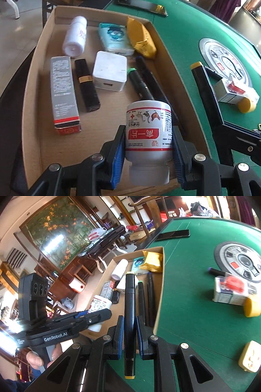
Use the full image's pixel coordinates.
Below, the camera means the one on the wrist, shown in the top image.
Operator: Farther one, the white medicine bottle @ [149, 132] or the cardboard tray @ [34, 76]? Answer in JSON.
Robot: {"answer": "cardboard tray"}
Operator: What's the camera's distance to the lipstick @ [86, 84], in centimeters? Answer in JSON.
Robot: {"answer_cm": 16.8}
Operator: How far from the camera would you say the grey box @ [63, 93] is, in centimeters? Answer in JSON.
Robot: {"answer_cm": 13.9}
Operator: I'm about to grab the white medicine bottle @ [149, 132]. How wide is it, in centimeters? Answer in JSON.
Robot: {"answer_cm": 3.2}
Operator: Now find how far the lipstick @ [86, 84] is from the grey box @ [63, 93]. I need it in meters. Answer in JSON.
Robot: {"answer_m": 0.035}
